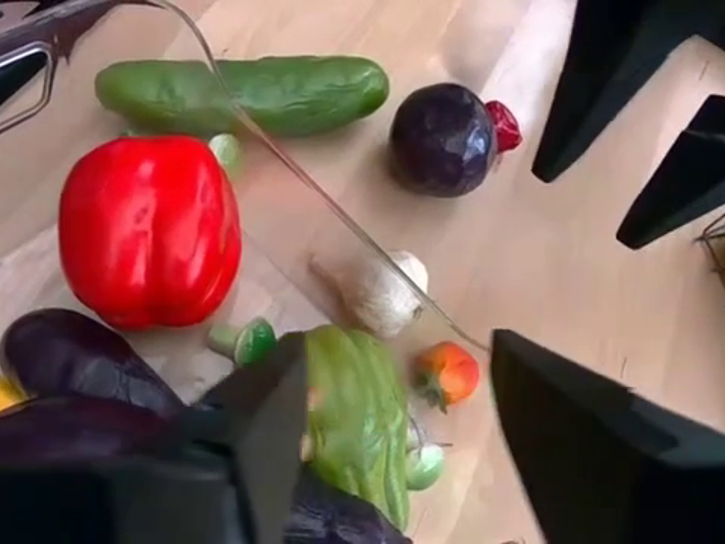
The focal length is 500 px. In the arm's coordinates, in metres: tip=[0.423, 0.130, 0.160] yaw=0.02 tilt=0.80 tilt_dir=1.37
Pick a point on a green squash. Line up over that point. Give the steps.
Green squash: at (358, 416)
Where the gripper would land: (318, 415)
Offset right in the picture ~ 0.017 m
Offset up in the picture ~ 0.001 m
Picture right, in the arm's axes = (cos(yaw), sin(yaw)) = (cos(0.02), sin(0.02)) = (1.000, 0.020)
Picture up, in the arm's axes = (-sin(yaw), cos(yaw)) = (-0.020, 1.000)
Move = offset right * picture right + offset up * picture up = 0.017 * (1.000, 0.020) + 0.001 * (-0.020, 1.000) = (0.017, 0.001) m
New position = tip + move = (0.423, 0.130) + (0.017, 0.001) = (0.440, 0.131) m
Length of the move = sqrt(0.017**2 + 0.001**2) = 0.017 m
Lined up before the move (within 0.02 m)? 0.017 < 0.02, so yes
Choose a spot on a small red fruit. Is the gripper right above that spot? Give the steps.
Small red fruit: at (446, 363)
Where the gripper would land: (318, 415)
Offset right in the picture ~ 0.071 m
Offset up in the picture ~ 0.033 m
Picture right, in the arm's axes = (cos(yaw), sin(yaw)) = (cos(0.02), sin(0.02)) = (1.000, 0.020)
Picture up, in the arm's axes = (-sin(yaw), cos(yaw)) = (-0.020, 1.000)
Move = offset right * picture right + offset up * picture up = 0.071 * (1.000, 0.020) + 0.033 * (-0.020, 1.000) = (0.070, 0.034) m
New position = tip + move = (0.423, 0.130) + (0.070, 0.034) = (0.493, 0.164) m
Length of the move = sqrt(0.070**2 + 0.034**2) = 0.078 m
Lined up (within 0.02 m)? 0.078 >= 0.02, so no
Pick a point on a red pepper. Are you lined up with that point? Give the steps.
Red pepper: at (150, 244)
Where the gripper would land: (318, 415)
Offset right in the picture ~ -0.073 m
Offset up in the picture ~ 0.062 m
Picture right, in the arm's axes = (cos(yaw), sin(yaw)) = (cos(0.02), sin(0.02)) = (1.000, 0.020)
Picture up, in the arm's axes = (-sin(yaw), cos(yaw)) = (-0.020, 1.000)
Move = offset right * picture right + offset up * picture up = -0.073 * (1.000, 0.020) + 0.062 * (-0.020, 1.000) = (-0.074, 0.061) m
New position = tip + move = (0.423, 0.130) + (-0.074, 0.061) = (0.349, 0.191) m
Length of the move = sqrt((-0.074)**2 + 0.061**2) = 0.096 m
Lined up (within 0.02 m)? 0.096 >= 0.02, so no
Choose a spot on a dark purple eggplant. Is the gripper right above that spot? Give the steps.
Dark purple eggplant: at (67, 355)
Where the gripper would land: (318, 415)
Offset right in the picture ~ -0.102 m
Offset up in the picture ~ 0.022 m
Picture right, in the arm's axes = (cos(yaw), sin(yaw)) = (cos(0.02), sin(0.02)) = (1.000, 0.020)
Picture up, in the arm's axes = (-sin(yaw), cos(yaw)) = (-0.020, 1.000)
Move = offset right * picture right + offset up * picture up = -0.102 * (1.000, 0.020) + 0.022 * (-0.020, 1.000) = (-0.102, 0.020) m
New position = tip + move = (0.423, 0.130) + (-0.102, 0.020) = (0.321, 0.150) m
Length of the move = sqrt((-0.102)**2 + 0.020**2) = 0.104 m
Lined up (within 0.02 m)? 0.104 >= 0.02, so no
